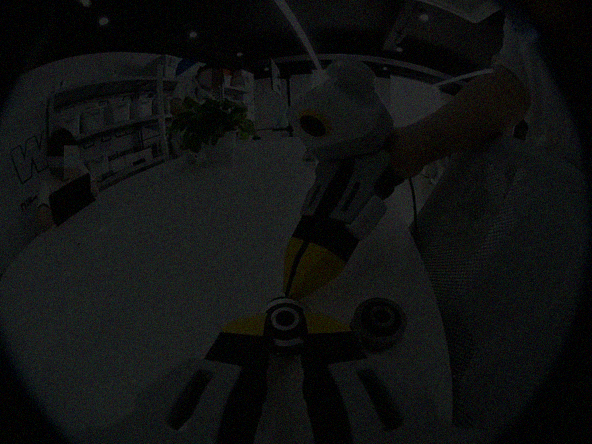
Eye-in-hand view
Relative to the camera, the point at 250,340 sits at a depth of 80mm.
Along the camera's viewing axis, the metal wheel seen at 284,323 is 119mm out.
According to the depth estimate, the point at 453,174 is 198mm from the camera.
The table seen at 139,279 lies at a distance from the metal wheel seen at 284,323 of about 180mm.
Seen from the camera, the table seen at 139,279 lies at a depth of 170mm.
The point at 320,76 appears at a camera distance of 4407mm.
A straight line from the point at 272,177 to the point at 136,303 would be 423mm long.
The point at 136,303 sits 141mm from the camera.
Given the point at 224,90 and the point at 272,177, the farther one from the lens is the point at 224,90.
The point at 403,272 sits 179mm from the camera.
